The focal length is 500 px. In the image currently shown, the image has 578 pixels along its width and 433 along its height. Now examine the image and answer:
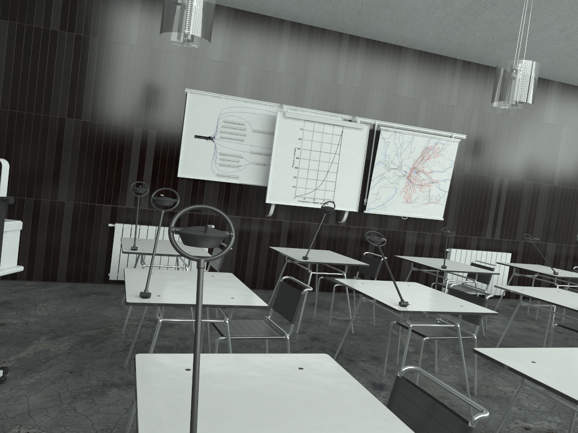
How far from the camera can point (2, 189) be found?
2.50 meters

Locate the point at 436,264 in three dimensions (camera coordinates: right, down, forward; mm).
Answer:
(1528, 500, 5182)

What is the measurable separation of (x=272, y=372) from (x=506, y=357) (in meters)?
1.08

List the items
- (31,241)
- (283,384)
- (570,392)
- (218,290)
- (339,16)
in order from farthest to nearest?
(339,16) > (31,241) > (218,290) > (570,392) > (283,384)

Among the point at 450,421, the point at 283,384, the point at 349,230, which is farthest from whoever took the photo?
the point at 349,230

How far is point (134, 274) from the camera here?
2.99m

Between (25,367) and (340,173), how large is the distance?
13.2ft

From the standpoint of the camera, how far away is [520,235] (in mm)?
7348

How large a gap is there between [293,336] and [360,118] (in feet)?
10.4

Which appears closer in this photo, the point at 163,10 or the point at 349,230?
the point at 163,10

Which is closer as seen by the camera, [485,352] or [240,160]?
[485,352]

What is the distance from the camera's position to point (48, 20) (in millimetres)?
5170

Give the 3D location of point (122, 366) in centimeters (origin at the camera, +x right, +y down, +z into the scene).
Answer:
(-109, 98, 327)

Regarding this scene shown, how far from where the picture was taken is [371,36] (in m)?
6.30

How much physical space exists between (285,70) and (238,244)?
2167 mm

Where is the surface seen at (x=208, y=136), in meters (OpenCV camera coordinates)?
(-0.93, -0.91, 5.72)

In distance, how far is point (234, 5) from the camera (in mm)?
5750

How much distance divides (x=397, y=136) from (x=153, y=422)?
5.62 m

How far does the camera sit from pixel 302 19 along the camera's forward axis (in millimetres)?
5977

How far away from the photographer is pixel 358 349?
417cm

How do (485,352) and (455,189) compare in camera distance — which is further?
(455,189)

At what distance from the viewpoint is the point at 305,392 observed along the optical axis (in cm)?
152

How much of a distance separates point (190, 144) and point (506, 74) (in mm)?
3314
